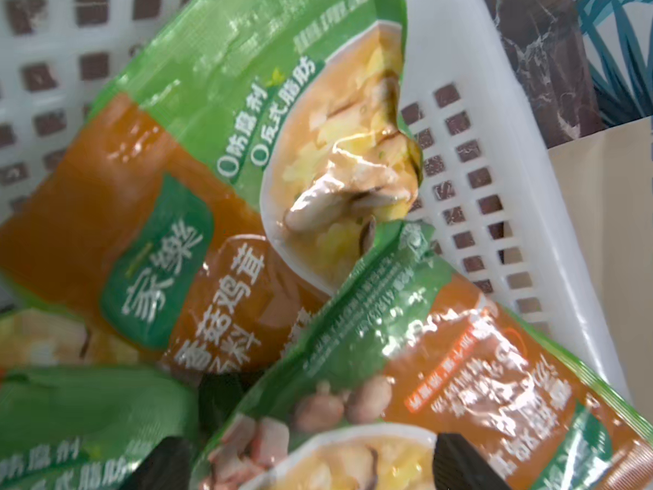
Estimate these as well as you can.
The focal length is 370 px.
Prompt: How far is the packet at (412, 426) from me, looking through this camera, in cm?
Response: 12.2 cm

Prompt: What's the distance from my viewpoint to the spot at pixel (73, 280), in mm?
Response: 91 mm

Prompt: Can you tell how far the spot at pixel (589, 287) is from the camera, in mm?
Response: 150 mm

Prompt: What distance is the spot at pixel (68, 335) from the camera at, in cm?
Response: 10.8 cm

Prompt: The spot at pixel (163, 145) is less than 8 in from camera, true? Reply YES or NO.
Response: YES

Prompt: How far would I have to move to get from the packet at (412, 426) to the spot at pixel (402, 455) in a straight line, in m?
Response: 0.011 m

